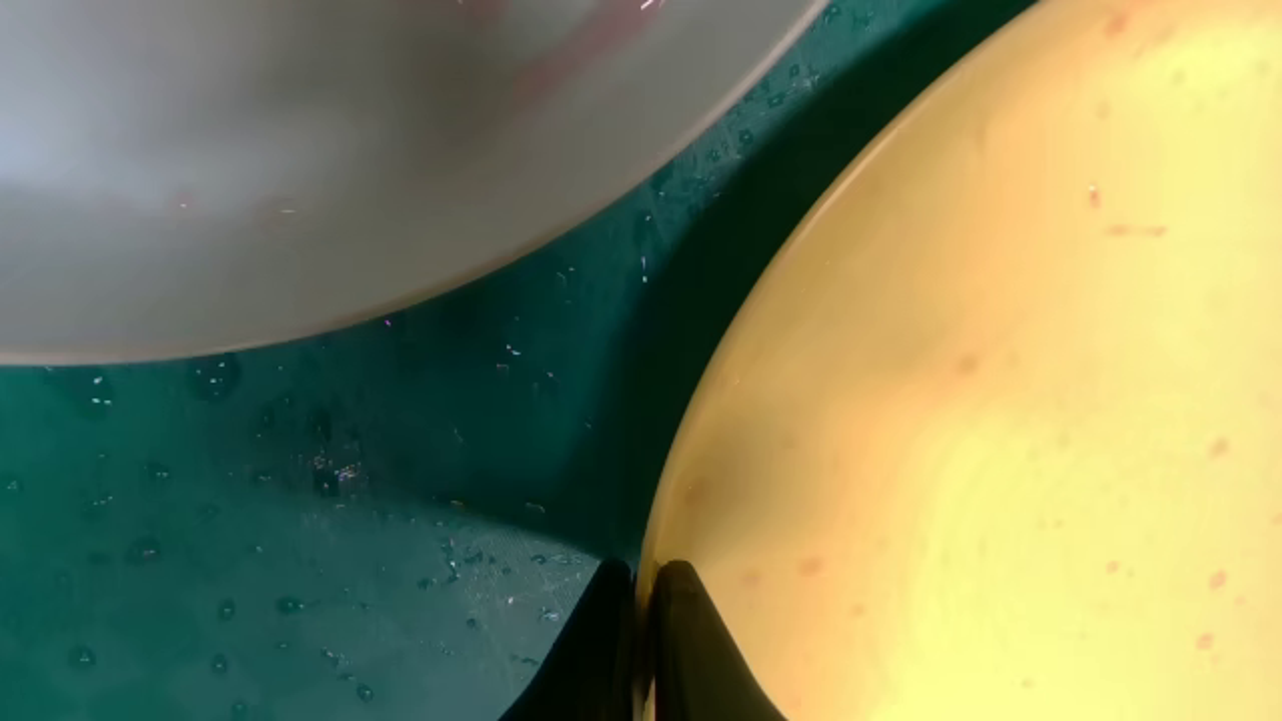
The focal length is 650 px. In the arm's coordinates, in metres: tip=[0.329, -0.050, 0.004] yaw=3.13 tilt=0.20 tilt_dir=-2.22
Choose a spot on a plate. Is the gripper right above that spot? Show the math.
Plate: at (1002, 401)
Going straight down, the gripper lands at: (632, 563)
Offset right in the image: about 0.056 m
Offset up in the image: about 0.027 m
Image right, in the arm's axes = (cos(yaw), sin(yaw)) = (cos(3.13), sin(3.13)) = (-1.000, 0.012)
Image up, in the arm's axes = (-sin(yaw), cos(yaw)) = (-0.012, -1.000)
Move = offset right * image right + offset up * image up = 0.056 * (-1.000, 0.012) + 0.027 * (-0.012, -1.000) = (-0.056, -0.026) m
Goal = tip + move = (0.329, -0.050) + (-0.056, -0.026) = (0.273, -0.076) m
Length of the move = sqrt((-0.056)^2 + (-0.026)^2) = 0.062 m
Lined up (within 0.02 m)? 0.062 >= 0.02, so no
